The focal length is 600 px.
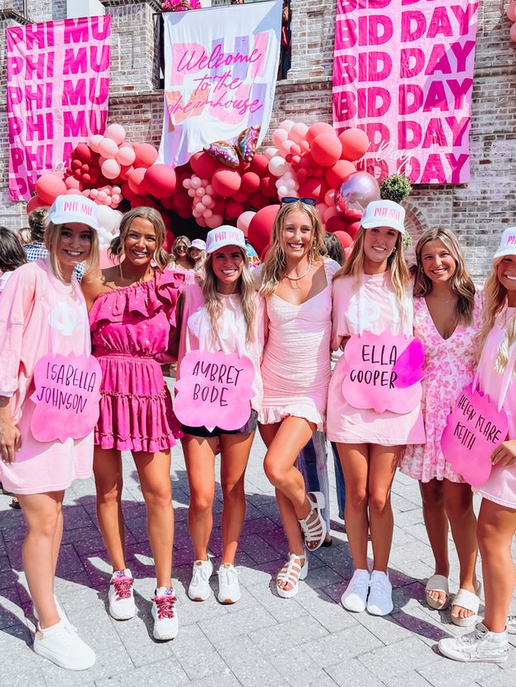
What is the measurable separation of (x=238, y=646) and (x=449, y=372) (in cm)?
154

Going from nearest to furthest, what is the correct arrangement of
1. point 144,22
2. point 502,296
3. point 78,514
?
point 502,296
point 78,514
point 144,22

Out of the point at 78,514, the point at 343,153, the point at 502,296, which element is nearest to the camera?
the point at 502,296

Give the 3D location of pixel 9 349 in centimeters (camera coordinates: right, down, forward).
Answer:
(-97, 2, 236)

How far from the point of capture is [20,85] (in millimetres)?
9750

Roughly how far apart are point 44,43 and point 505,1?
6.90 meters

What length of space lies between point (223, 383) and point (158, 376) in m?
0.31

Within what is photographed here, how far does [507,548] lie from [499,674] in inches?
19.7

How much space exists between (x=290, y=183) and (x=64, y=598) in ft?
18.4

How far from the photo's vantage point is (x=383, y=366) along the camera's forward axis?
2.75 meters

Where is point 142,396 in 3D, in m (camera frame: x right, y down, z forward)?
(-0.52, 0.24, 2.72)

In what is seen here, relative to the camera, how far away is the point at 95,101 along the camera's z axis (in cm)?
936

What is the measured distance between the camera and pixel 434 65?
7.89 meters

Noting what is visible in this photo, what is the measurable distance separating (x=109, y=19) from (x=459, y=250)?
8471 mm

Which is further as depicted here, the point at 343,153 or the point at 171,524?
the point at 343,153

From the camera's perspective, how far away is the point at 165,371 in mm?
7461

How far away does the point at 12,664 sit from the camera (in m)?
2.47

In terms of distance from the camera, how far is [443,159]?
795 cm

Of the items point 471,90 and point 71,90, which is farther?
point 71,90

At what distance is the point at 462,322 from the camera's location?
2.77m

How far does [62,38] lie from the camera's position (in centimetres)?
946

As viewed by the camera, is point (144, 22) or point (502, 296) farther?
point (144, 22)

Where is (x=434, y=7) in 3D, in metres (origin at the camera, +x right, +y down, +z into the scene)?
(2.31, -4.40, 7.80)
